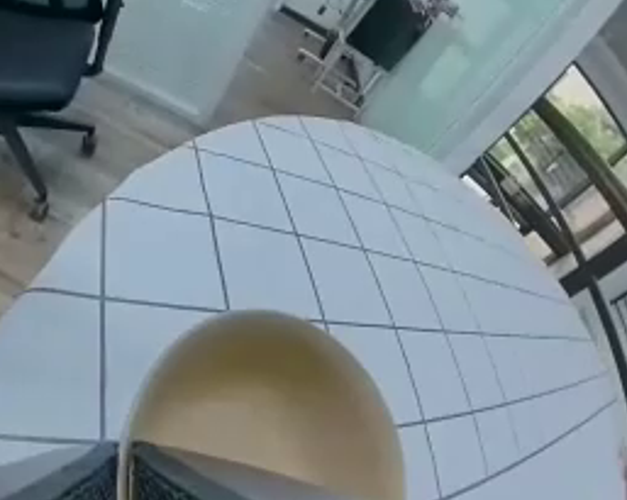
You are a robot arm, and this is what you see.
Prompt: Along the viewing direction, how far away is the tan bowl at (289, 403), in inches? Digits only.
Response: 5.9

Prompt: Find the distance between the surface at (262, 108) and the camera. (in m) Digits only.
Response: 2.139

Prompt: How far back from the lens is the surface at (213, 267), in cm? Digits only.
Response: 20.9

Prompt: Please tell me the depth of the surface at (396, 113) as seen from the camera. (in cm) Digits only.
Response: 220.5

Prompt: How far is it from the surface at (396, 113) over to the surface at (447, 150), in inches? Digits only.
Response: 24.0

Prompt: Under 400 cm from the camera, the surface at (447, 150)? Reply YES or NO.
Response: YES.

